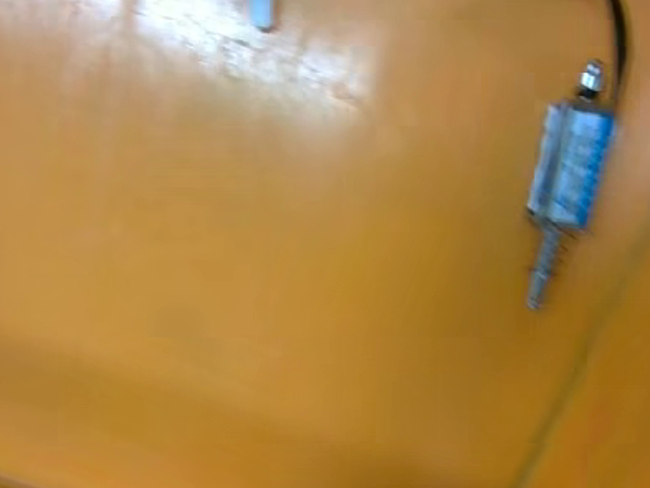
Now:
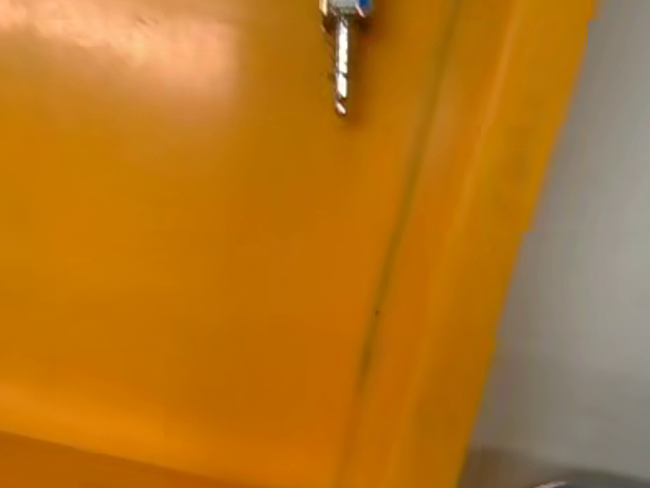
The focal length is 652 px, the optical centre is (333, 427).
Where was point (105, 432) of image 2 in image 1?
out of view
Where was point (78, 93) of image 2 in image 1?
[275, 247]
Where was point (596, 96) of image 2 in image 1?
out of view
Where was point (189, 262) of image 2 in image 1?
[356, 406]
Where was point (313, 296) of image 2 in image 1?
[468, 449]
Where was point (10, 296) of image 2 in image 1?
[182, 416]
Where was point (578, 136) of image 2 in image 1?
out of view
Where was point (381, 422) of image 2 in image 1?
out of view
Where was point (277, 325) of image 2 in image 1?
[429, 468]
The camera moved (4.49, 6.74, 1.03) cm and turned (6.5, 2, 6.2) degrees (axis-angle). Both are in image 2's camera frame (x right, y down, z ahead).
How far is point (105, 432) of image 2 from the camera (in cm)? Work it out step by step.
Match in image 1: out of view, so can't triangulate
Depth: about 21.7 cm
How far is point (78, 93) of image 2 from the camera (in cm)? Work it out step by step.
Match in image 1: (275, 247)
Lens distortion: small
Without the rotation = (275, 247) rotated by (-6.5, -2, -6.2) degrees = (239, 332)
Parallax in y = 332 - 93 = 239 px
Pixels from centre = 332 - 427 = -95 px
Depth = (focal length * move down - pixels from centre * move ahead) / parallax = (652 * 6.74 - (-95) * 1.03) / 239 = (4394.48 - (-97.85)) / 239 = 4492.33 / 239 = 18.8 cm
